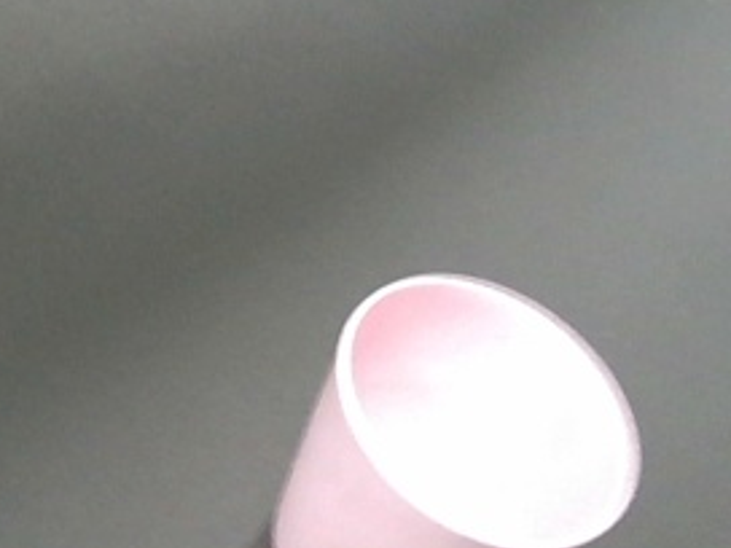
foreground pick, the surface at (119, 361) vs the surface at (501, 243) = the surface at (119, 361)
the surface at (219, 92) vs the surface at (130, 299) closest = the surface at (130, 299)
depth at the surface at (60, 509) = 27.3 centimetres
